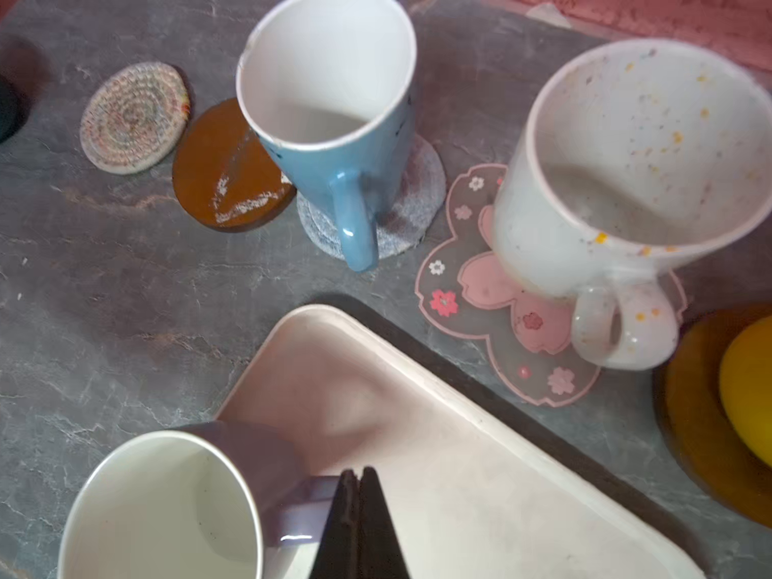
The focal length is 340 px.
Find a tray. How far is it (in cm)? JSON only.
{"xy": [513, 537], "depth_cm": 18.8}
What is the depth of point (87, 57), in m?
0.342
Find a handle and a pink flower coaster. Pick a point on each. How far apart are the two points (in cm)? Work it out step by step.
Handle: at (645, 344), depth ~ 12.4 cm
Pink flower coaster: at (472, 301), depth ~ 22.2 cm
Difference in the image plane ~ 3.2 cm
Depth difference = 22.2 - 12.4 = 9.8 cm
Total distance = sqrt(difference in the image plane**2 + depth difference**2) = sqrt(3.2**2 + 9.8**2) = 10.3 cm
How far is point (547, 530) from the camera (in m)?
0.187
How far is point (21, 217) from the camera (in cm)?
30.5
